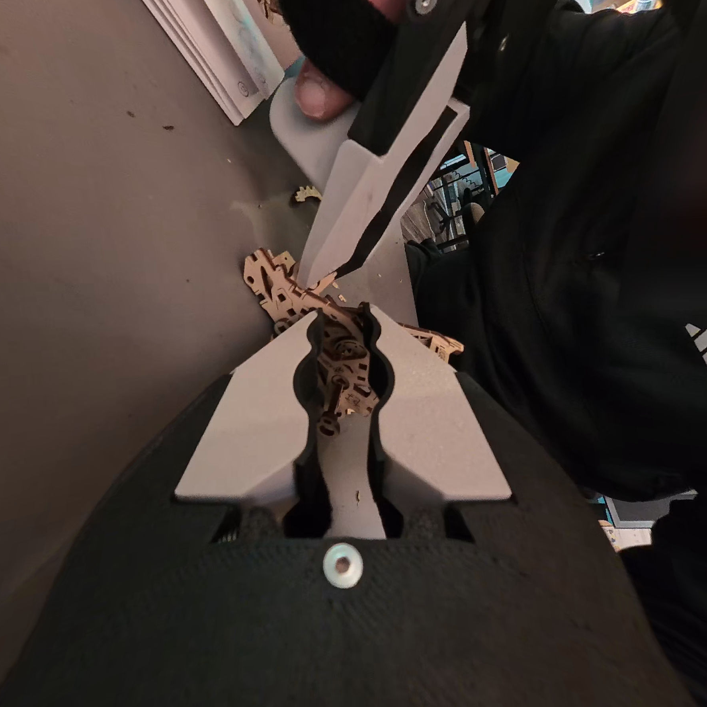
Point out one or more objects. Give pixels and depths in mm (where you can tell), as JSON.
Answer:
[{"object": "small gear", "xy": [307, 195]}, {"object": "model", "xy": [343, 358], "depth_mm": 146}]

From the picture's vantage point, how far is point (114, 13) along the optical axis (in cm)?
11.1

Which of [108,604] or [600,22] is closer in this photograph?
[108,604]

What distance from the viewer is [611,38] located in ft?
0.918

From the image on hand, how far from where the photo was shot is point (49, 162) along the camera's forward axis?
0.086m

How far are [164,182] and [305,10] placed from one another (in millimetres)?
73

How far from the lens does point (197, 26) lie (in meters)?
0.133

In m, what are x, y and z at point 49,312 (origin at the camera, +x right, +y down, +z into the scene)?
(-0.079, -0.011, 0.081)

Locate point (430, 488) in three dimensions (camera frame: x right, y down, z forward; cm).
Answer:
(1.5, 2.7, 6.5)

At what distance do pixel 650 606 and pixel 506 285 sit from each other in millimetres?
267

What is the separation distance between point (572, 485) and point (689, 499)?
0.300 metres

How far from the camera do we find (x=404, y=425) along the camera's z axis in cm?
7.8

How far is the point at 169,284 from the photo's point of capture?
111 mm

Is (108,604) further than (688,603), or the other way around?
(688,603)

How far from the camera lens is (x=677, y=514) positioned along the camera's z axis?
0.838 feet

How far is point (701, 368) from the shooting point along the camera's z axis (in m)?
0.245

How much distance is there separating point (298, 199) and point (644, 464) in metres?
0.352
